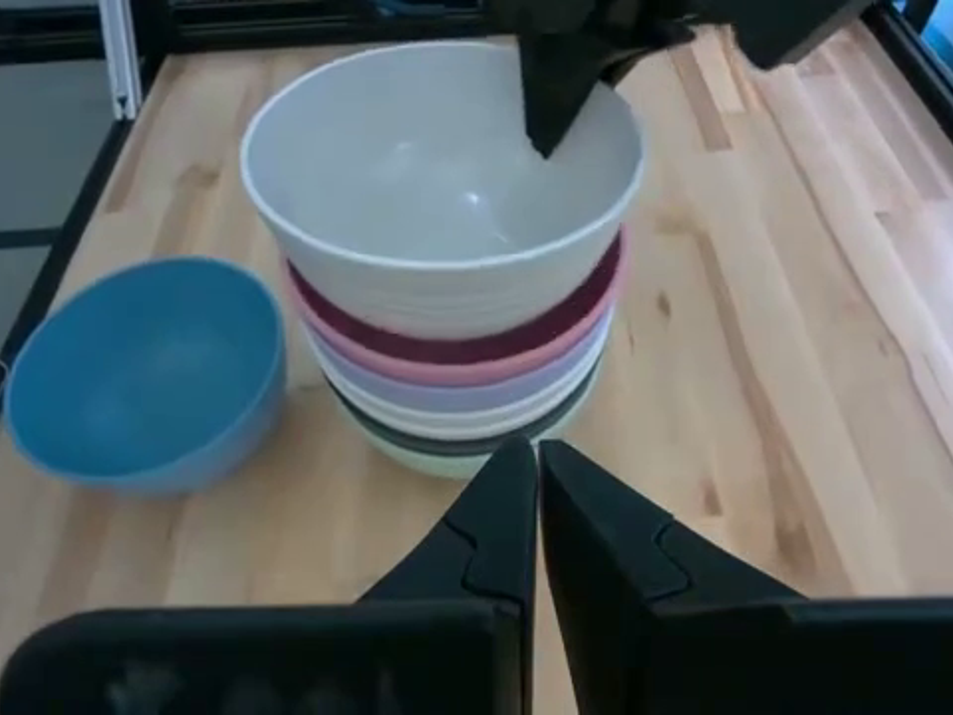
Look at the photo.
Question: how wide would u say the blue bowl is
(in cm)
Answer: 14.8 centimetres

